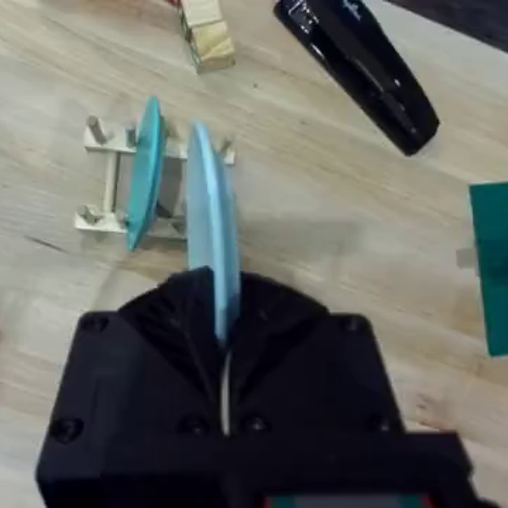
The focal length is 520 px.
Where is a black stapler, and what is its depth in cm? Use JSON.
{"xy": [361, 64], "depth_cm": 43.8}
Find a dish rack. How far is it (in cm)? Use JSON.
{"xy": [115, 178], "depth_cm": 43.3}
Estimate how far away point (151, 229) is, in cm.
42.9
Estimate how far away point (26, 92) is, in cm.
43.4
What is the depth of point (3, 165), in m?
0.43
